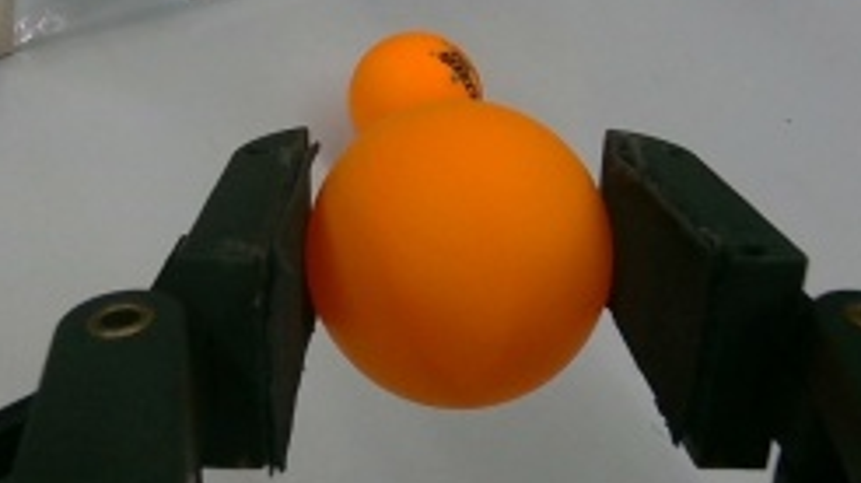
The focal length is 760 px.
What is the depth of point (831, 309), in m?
0.069
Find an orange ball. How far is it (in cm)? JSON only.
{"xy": [460, 250], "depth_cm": 7.9}
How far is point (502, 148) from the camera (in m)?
0.083
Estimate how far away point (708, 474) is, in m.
0.189
